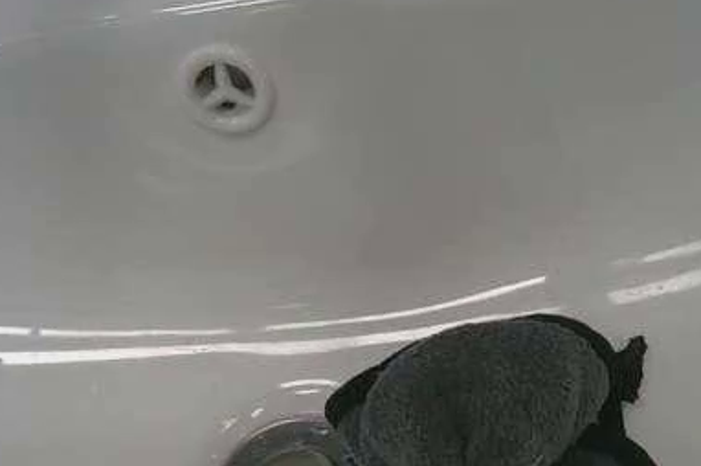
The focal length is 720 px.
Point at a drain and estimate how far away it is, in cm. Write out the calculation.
Position in the image: (228, 92)
Endpoints: (189, 56), (259, 126)
Size in pixels = √((259 - 189)² + (126 - 56)²) = 99 px
True size ≈ 2.8 cm
Depth = focal length × true size / size in pixels = 720 × 2.8 / 99 = 20.4 cm
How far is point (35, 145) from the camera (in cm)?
23.1
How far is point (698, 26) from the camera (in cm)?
21.5
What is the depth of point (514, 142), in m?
0.24
